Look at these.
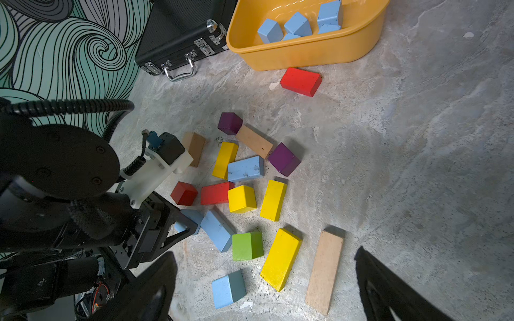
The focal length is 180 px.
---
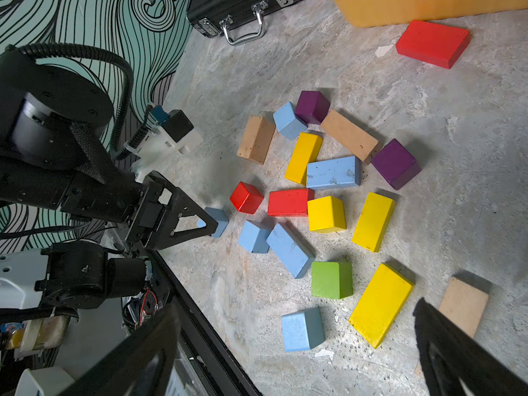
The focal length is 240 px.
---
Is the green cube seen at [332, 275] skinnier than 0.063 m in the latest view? yes
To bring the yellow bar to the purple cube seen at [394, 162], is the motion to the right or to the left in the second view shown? right
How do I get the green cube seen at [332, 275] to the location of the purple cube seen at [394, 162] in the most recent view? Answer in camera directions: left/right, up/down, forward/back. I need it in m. 0.054 m right, 0.098 m up and 0.007 m back
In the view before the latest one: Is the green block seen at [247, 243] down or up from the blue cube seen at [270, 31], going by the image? down
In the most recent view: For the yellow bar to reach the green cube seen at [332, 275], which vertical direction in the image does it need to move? down
